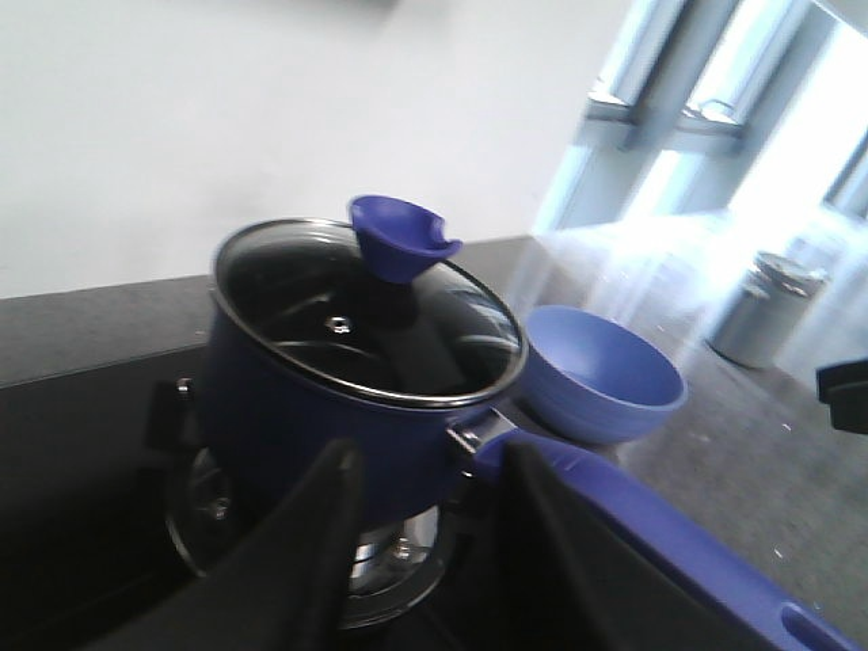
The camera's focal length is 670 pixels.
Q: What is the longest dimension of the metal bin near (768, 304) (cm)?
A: 14.2cm
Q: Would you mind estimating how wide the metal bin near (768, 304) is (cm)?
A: 7.2cm
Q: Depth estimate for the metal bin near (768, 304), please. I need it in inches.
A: 30.8in
